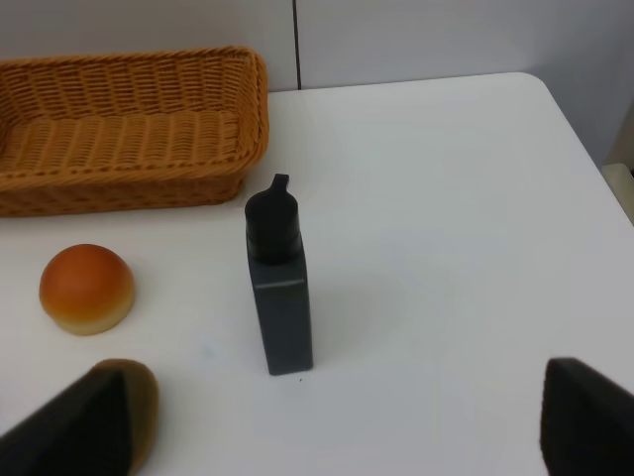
If this photo were printed on thin paper and viewed from the back against a light, which side would the orange basket located at <130, 130> be on, right or left? right
Should someone behind the camera, looking the same way, grab the orange basket located at <130, 130> with their left or right hand to avoid reaching across their body? left
